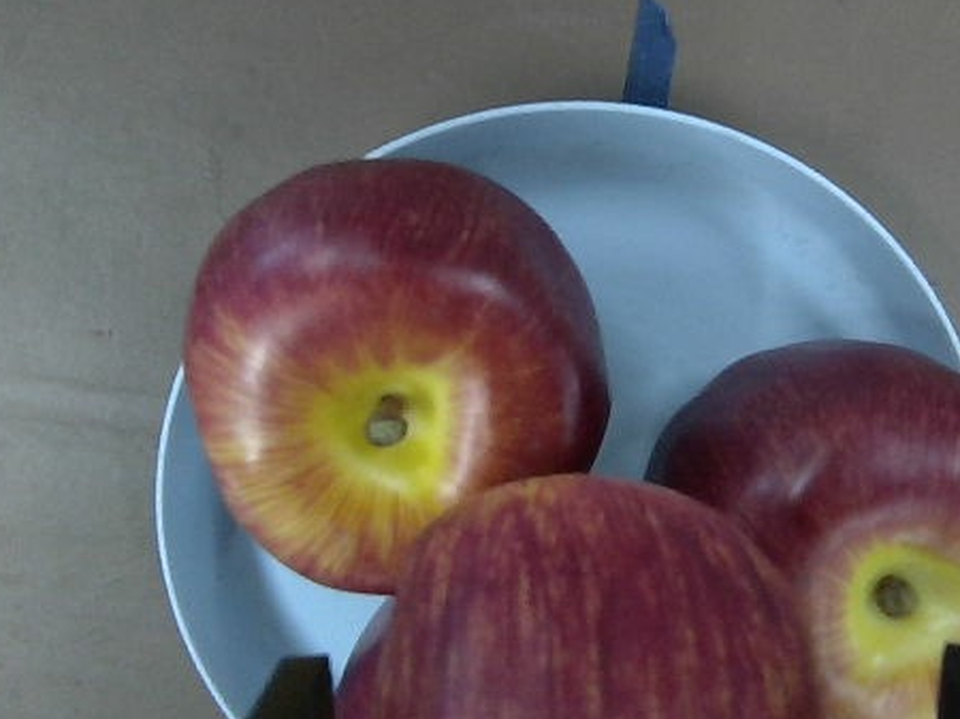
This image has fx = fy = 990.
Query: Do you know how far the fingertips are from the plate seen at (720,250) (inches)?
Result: 3.8 in
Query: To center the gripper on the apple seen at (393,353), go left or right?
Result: Left
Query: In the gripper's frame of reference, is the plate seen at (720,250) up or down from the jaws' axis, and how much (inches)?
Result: 2.6 in up
